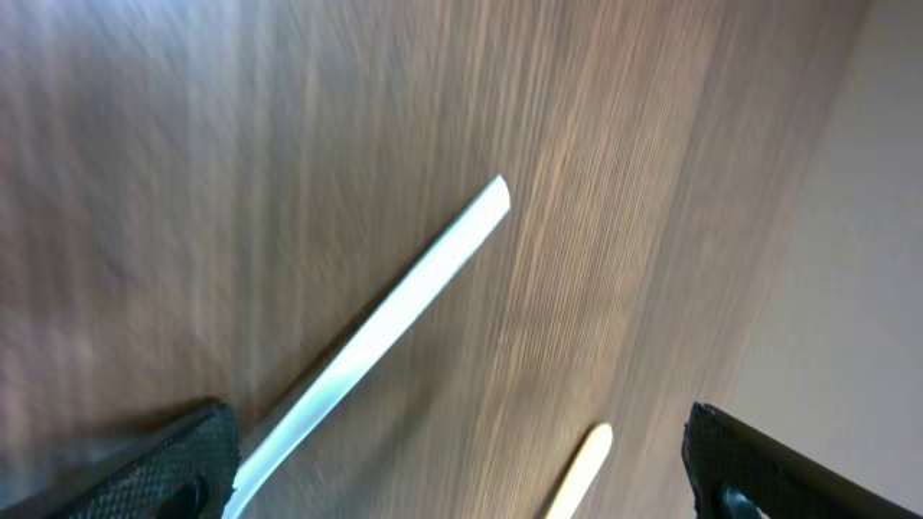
The long thin white plastic utensil @ (424, 281) is how far from the camera (mm)?
about 129 mm

To aim at the long thin white plastic utensil @ (424, 281), must I shift up or down in what my camera sees?
up

How big is the sideways gap from the hand to the long thin white plastic utensil @ (424, 281), and which way (mm)?
10 mm to the left

